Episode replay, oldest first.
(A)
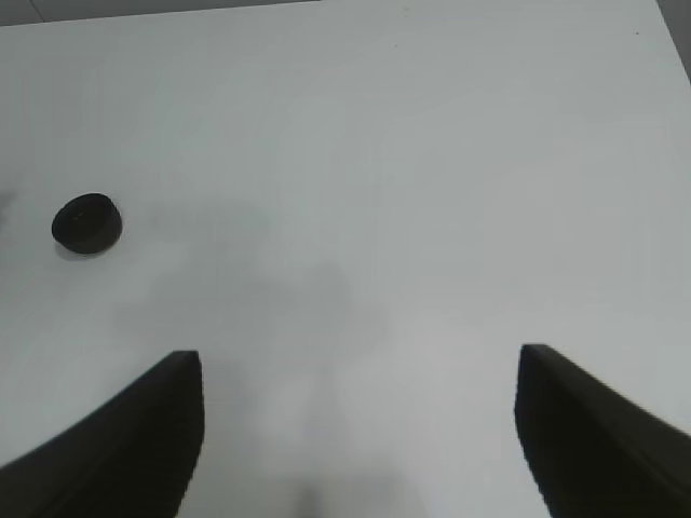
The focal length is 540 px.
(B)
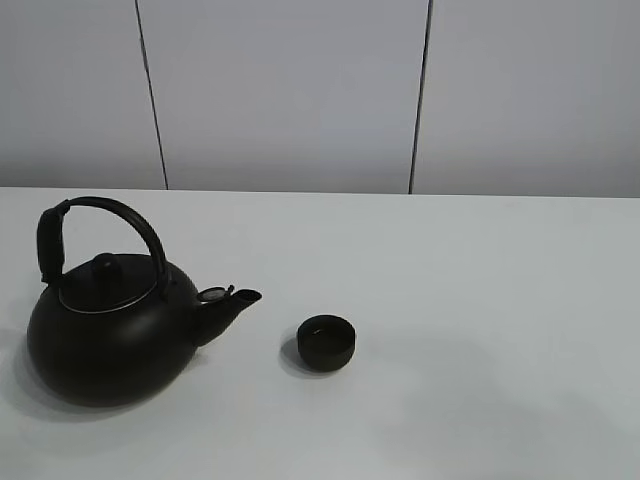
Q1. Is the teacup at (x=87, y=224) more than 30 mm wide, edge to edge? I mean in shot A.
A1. yes

